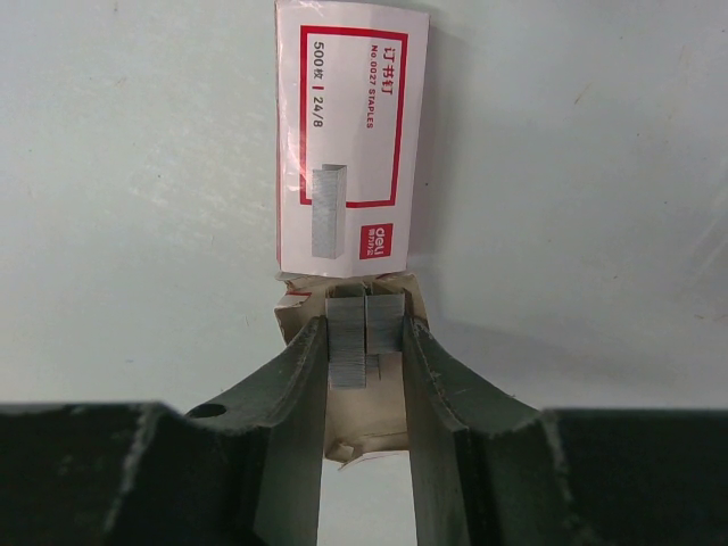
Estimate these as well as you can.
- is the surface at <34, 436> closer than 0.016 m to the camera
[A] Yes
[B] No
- [B]
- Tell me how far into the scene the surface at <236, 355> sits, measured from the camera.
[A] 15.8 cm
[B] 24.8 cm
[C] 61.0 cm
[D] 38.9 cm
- [A]
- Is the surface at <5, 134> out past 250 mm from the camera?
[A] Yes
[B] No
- [B]
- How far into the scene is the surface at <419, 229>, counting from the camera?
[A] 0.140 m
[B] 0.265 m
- [A]
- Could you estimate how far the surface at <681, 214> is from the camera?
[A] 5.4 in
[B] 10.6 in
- [A]
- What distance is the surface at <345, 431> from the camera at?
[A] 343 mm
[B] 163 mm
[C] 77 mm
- [B]
